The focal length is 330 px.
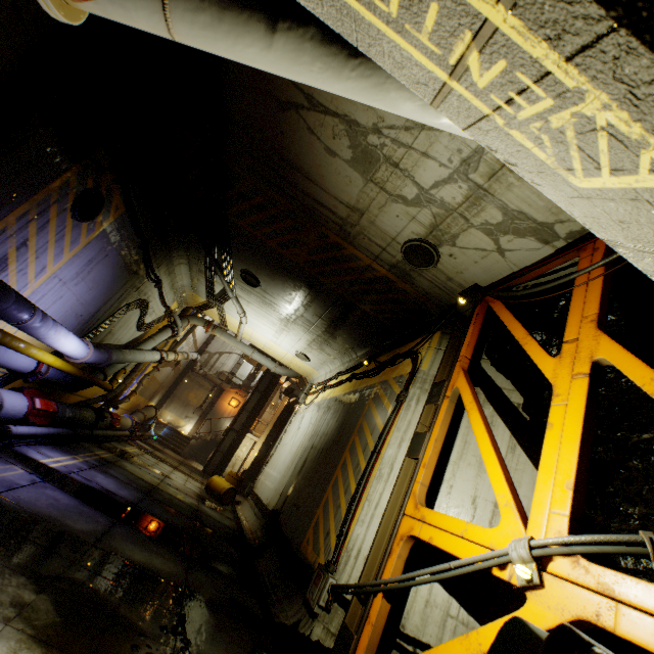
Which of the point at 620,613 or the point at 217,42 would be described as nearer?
the point at 217,42

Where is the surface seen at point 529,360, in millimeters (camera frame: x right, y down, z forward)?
(3661, 599, 5902)

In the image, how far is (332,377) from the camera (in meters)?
14.2

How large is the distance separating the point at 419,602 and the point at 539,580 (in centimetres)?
299

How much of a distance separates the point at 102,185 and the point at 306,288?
5.76 m

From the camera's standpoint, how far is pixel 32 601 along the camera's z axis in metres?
3.14

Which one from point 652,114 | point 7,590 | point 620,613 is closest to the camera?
point 652,114

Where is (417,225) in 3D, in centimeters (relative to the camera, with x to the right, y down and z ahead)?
(179, -201, 648)

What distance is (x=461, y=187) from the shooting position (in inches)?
214

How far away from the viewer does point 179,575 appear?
5.34m

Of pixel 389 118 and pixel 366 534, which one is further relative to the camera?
pixel 366 534

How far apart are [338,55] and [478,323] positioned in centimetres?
617

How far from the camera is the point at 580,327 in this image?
162 inches

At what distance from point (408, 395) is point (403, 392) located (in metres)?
0.14

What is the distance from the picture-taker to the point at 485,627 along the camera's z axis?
3.07 metres

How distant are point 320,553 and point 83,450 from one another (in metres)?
7.61

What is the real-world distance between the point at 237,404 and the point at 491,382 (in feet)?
82.6

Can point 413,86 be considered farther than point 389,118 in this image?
No

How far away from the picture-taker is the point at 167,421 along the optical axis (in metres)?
26.6

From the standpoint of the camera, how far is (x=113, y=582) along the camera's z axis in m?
4.15

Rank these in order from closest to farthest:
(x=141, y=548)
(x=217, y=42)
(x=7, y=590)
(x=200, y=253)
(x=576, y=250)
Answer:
(x=217, y=42) → (x=7, y=590) → (x=576, y=250) → (x=141, y=548) → (x=200, y=253)

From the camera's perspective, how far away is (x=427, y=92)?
0.99 meters

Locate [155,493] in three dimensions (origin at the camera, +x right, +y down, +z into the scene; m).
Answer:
(-4.94, 4.80, 9.45)
